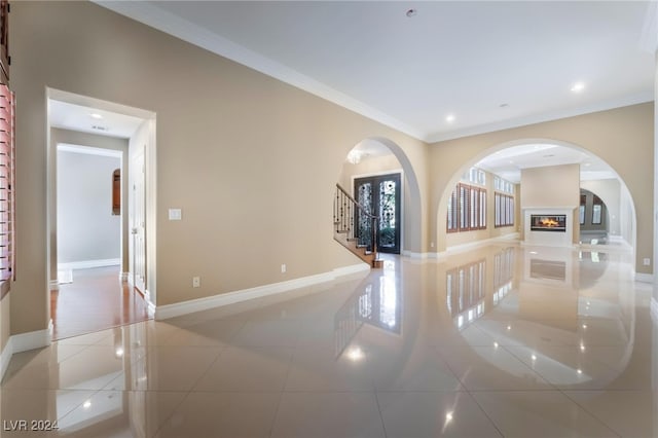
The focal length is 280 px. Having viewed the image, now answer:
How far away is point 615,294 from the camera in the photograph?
4.41 metres

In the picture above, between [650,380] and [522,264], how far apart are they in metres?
5.60

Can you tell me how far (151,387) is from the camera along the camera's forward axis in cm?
202

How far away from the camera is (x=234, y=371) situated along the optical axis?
2217 mm

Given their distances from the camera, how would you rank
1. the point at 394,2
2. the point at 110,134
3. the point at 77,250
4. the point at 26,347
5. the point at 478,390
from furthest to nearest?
the point at 77,250, the point at 110,134, the point at 394,2, the point at 26,347, the point at 478,390

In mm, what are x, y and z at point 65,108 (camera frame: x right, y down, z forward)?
(-3900, -1634, 4141)

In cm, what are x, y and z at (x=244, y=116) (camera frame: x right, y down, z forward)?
(-124, -150, 411)

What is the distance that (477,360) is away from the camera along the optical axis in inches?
93.9

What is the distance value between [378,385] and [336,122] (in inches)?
184

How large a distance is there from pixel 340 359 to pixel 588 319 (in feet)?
10.4

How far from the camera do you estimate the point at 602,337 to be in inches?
113

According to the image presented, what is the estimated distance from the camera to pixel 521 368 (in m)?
2.27

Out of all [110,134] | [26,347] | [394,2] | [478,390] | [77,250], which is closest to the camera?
[478,390]

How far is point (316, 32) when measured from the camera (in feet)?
12.0

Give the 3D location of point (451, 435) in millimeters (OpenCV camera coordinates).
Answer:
(682, 1202, 1555)

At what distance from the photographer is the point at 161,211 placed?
3.36 metres

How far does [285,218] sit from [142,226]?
2.21m

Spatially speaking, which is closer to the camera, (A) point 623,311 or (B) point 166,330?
(B) point 166,330

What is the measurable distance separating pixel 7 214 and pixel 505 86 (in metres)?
7.02

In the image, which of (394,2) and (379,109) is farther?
(379,109)

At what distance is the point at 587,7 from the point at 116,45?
17.6 feet

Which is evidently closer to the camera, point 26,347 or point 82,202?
point 26,347

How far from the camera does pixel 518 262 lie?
24.3 ft
